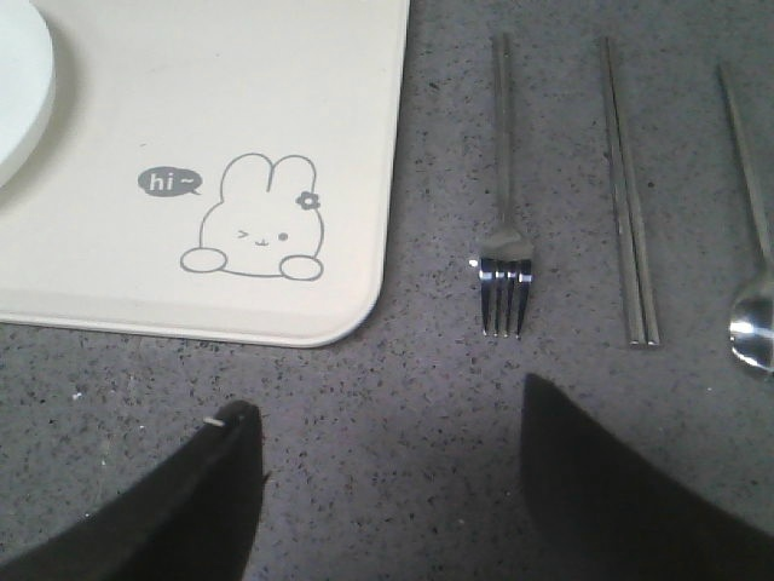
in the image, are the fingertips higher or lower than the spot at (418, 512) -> higher
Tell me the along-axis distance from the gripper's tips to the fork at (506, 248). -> 17.5 centimeters
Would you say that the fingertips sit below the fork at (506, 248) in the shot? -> yes
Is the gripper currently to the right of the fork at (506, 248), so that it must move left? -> no
